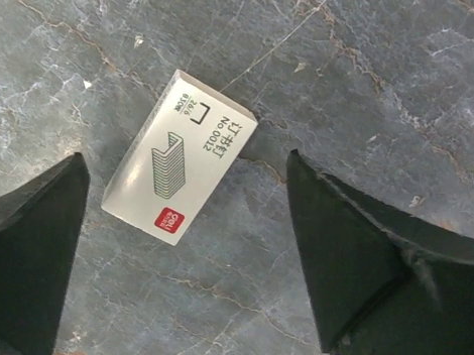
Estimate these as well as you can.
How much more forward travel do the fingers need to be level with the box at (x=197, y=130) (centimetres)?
about 0.5 centimetres
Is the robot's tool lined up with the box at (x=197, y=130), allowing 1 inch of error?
yes
